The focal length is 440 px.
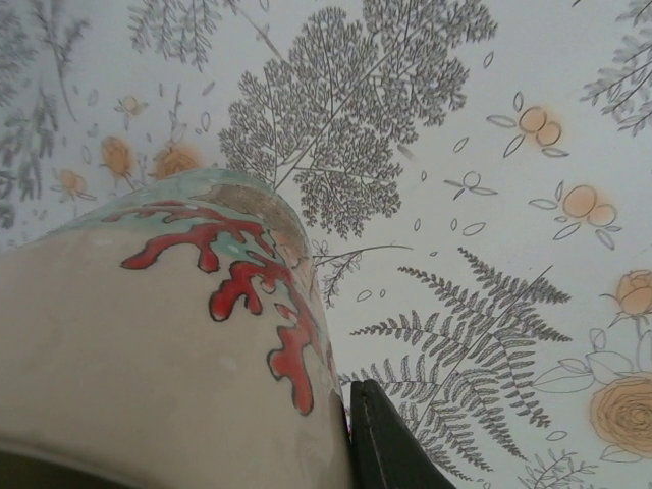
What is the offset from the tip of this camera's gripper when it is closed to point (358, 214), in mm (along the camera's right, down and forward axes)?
(14, -48, 106)

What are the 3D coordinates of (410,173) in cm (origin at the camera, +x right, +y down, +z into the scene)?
(3.6, -3.0, 18.9)

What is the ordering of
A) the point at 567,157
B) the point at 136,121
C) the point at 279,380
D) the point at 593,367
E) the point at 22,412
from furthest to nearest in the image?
1. the point at 136,121
2. the point at 593,367
3. the point at 567,157
4. the point at 279,380
5. the point at 22,412

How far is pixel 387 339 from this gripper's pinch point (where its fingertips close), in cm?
12.5

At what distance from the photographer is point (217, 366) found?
6.1 cm

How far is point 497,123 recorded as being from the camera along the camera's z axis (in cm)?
17.3

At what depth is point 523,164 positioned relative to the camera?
0.175 meters

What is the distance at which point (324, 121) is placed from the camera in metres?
0.193

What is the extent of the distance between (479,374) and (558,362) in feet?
0.113

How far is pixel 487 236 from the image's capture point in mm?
187

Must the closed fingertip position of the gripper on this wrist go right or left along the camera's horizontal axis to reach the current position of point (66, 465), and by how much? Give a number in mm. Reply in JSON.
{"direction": "left", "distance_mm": 29}

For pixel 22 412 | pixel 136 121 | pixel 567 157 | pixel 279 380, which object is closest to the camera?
pixel 22 412

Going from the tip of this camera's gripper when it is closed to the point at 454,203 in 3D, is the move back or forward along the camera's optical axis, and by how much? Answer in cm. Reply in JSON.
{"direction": "forward", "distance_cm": 9.2}

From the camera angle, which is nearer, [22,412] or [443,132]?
[22,412]

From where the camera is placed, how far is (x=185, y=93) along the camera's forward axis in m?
0.209

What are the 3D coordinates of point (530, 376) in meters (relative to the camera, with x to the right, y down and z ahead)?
(0.093, 0.060, 0.200)

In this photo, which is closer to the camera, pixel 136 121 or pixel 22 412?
pixel 22 412

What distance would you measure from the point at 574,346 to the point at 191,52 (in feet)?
0.707

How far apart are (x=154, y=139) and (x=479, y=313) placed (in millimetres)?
178

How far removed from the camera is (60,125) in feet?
0.775

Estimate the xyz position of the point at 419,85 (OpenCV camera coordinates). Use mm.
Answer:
(37, -64, 178)

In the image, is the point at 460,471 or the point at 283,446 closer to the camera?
the point at 283,446

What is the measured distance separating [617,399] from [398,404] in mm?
97

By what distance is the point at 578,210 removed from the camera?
0.571 ft

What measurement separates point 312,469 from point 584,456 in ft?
0.643

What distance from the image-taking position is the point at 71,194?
0.248 m

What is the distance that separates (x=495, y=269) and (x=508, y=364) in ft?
0.152
